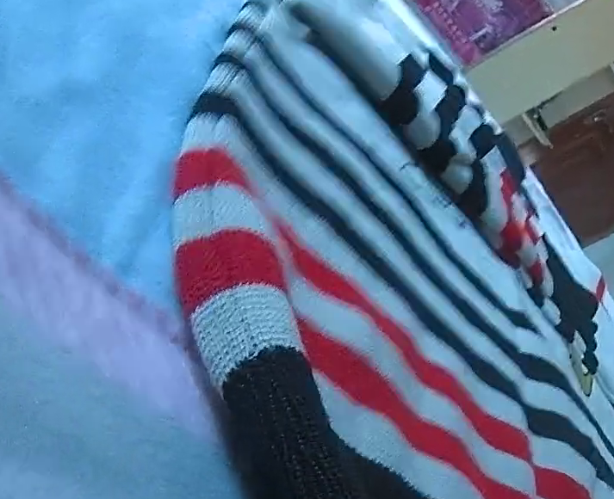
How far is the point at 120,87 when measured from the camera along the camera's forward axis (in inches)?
6.05

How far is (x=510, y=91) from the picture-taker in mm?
2894

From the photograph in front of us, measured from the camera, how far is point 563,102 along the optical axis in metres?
3.318

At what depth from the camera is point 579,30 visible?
265.0cm

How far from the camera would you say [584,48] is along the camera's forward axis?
2704mm

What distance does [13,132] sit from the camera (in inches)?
4.54

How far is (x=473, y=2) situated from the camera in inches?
105.03
